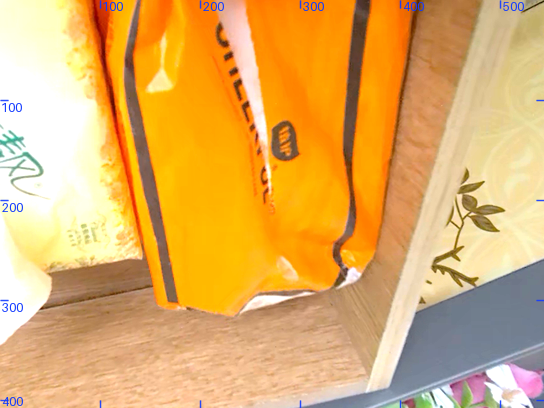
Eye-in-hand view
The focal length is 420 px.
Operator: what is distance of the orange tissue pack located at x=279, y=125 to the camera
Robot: 11.6 centimeters
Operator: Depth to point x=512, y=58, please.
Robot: 59.7 centimeters
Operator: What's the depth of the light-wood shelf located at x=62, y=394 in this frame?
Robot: 19.6 centimeters
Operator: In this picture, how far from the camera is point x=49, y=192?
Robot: 12.5 centimeters
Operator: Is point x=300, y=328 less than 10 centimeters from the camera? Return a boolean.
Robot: false
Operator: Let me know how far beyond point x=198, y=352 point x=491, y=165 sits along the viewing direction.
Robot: 28.6 centimeters
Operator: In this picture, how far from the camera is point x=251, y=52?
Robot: 10.1 centimeters
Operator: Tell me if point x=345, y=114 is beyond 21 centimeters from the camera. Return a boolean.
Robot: false
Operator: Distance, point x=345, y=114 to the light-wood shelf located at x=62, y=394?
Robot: 18.4 centimeters
